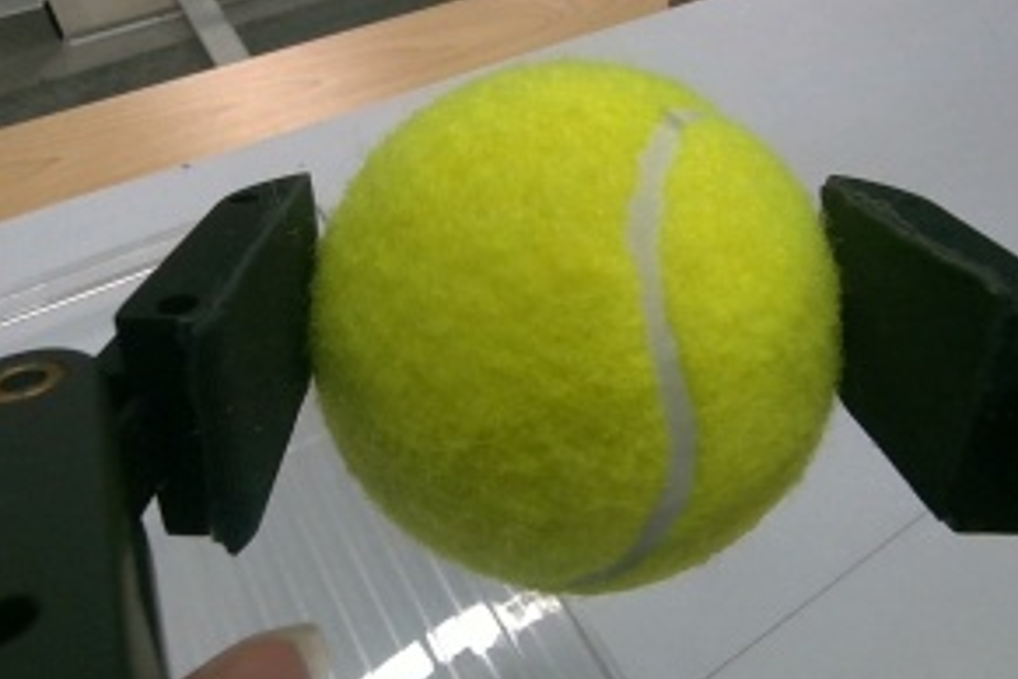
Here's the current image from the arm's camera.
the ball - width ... 0.066 m.
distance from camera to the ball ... 0.081 m.
